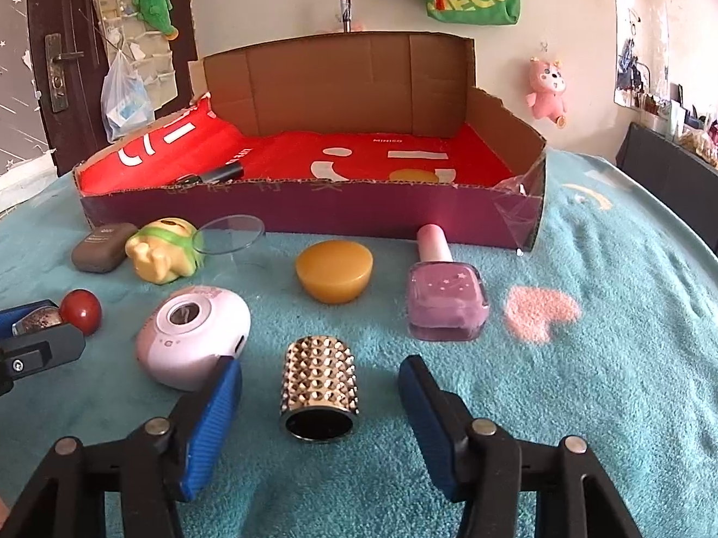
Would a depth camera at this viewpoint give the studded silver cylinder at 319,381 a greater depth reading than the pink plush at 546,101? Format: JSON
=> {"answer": "no"}
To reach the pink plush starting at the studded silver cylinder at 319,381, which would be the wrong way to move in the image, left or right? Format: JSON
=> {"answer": "left"}
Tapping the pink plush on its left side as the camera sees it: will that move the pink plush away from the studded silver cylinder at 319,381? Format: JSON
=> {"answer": "yes"}
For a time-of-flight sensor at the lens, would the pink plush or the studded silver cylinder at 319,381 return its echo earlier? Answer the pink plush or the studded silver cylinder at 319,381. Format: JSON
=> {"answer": "the studded silver cylinder"}
